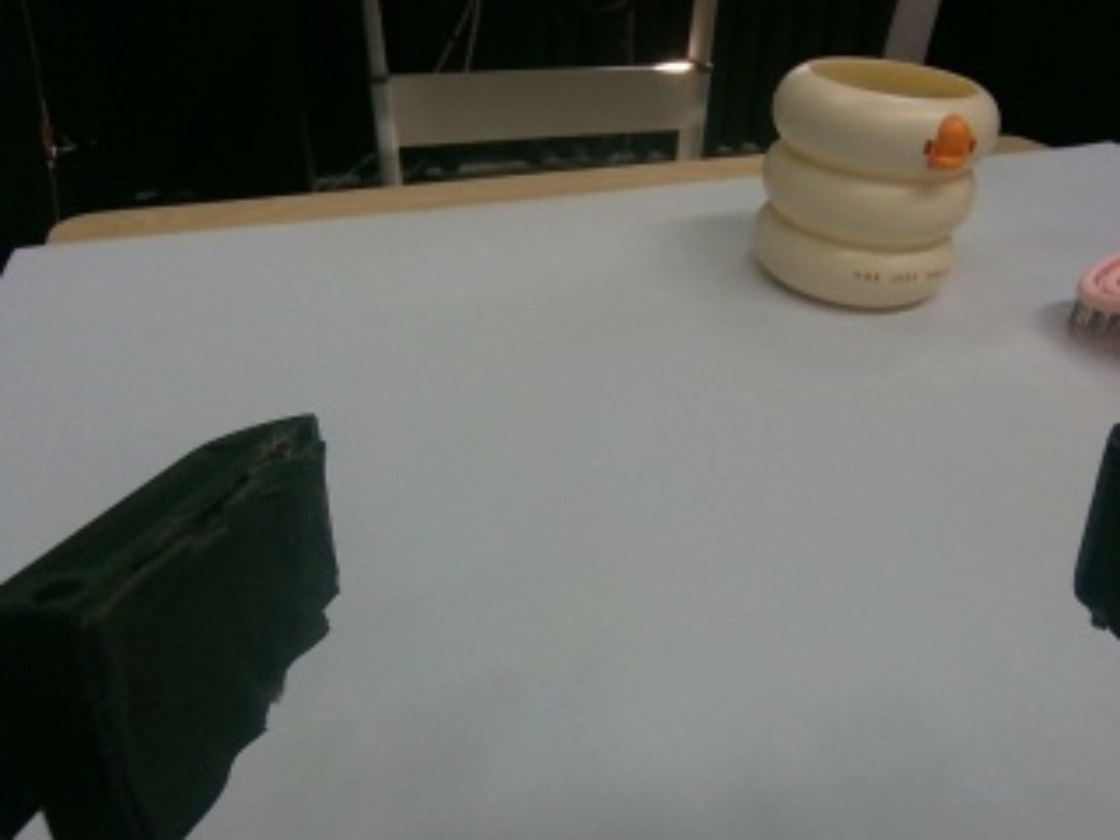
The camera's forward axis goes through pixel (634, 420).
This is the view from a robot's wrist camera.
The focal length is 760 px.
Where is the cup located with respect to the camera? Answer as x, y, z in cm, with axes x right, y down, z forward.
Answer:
[10.7, -10.6, 33.7]
